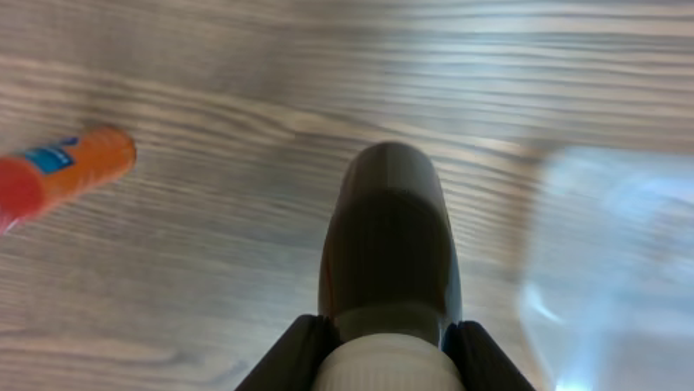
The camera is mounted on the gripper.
Input: Which sits further from the lens, point <659, 162> or point <516, 352>?
Output: point <516, 352>
Input: Give the 3D distance separating point <346, 89> and point <516, 352>. In inches, please. A rough figure will do. Just the number.
Output: 7
Input: At what distance from the camera does point <346, 89> appear in inches? A rough figure will do. Just the number.
Output: 9
Input: How far do you reckon point <3, 332> is from point <673, 127> in inches? A rough figure will do. Just the number.
Output: 16
Input: Which object, point <3, 332> or point <564, 131>, has more distance to the camera?
Output: point <3, 332>
Input: depth of point <673, 127>
In inches, please. A rough figure will do. Just the number.
Output: 9
Input: What's the depth of point <249, 255> in this frame in inches? A rough figure will do. Just the number.
Output: 11
Input: What's the spatial distance between point <564, 131> and point <659, 162> in inches? A rough figure will do. Just the number.
Output: 2
